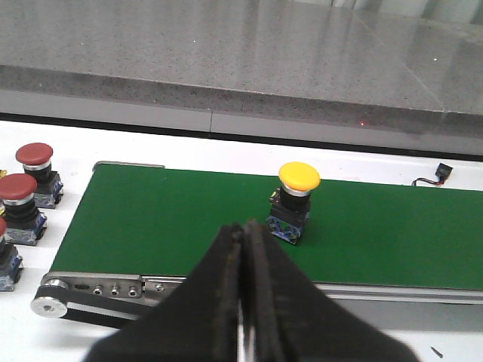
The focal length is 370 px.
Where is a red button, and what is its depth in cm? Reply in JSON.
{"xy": [32, 154], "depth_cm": 41.7}
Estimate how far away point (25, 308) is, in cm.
35.3
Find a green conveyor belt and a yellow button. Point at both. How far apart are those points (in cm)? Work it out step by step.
Green conveyor belt: pixel (145, 220), depth ≈ 36.7 cm
Yellow button: pixel (299, 176), depth ≈ 32.6 cm
Offset across the image ≈ 15.3 cm
Depth offset = 36.7 - 32.6 = 4.1 cm
Distance = sqrt(offset across the image^2 + depth offset^2) = sqrt(15.3^2 + 4.1^2) = 15.8 cm
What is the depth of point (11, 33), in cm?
62.2
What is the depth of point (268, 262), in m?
0.090
